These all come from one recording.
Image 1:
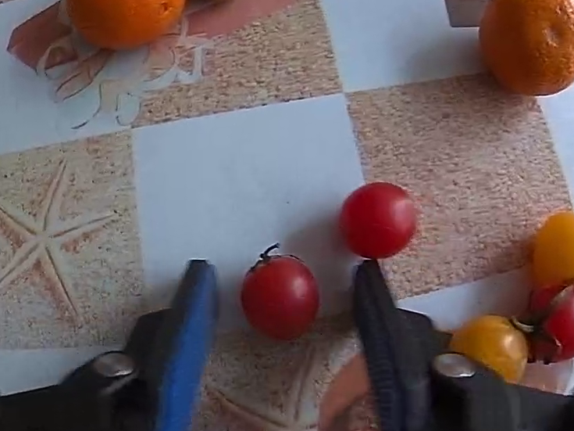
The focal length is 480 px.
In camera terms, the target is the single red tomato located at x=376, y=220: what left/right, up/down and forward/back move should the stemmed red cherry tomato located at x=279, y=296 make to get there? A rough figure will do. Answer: 24 millimetres right / 17 millimetres up / 8 millimetres forward
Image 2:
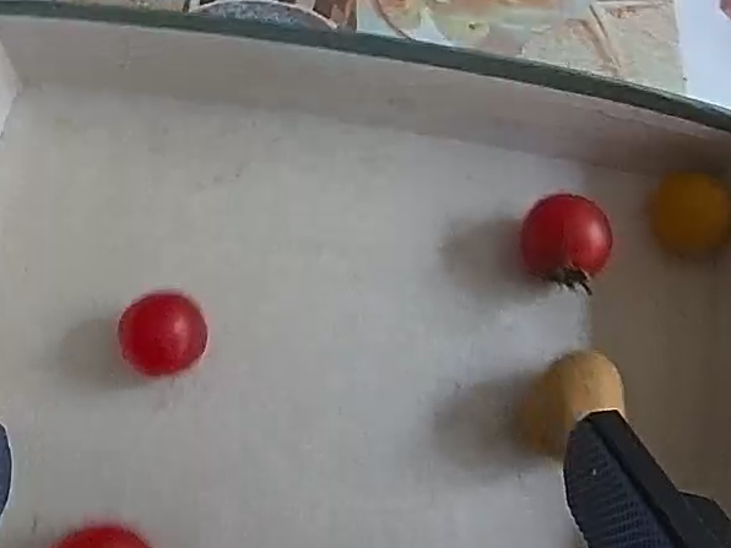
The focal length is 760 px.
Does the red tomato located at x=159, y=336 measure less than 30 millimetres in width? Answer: yes
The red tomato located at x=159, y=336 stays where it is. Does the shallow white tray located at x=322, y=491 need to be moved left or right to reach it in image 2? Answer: left
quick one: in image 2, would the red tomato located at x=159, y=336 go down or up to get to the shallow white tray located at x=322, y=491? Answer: down
